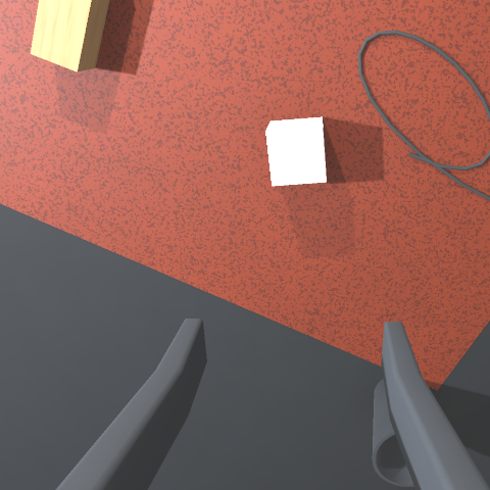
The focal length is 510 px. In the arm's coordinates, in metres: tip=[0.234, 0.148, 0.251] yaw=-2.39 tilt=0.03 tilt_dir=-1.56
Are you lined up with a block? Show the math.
Block: pixel (296, 151)
Spot straight below the gripper: (306, 161)
Gap right in the image ≈ -0.008 m
Gap up in the image ≈ 0.009 m
Image right, in the arm's axes = (cos(yaw), sin(yaw)) = (cos(-2.39), sin(-2.39)) = (-0.731, -0.683)
Image up, in the arm's axes = (-sin(yaw), cos(yaw)) = (0.683, -0.731)
Move = gap right · image right + gap up · image up = -0.008 · (-0.731, -0.683) + 0.009 · (0.683, -0.731) = (0.012, -0.001) m
New position = tip + move = (0.234, 0.148) + (0.012, -0.001) = (0.246, 0.147) m
Distance to move = √(0.012² + (-0.001)²) = 0.012 m
Lined up (within 0.02 m)? 0.012 < 0.02, so yes
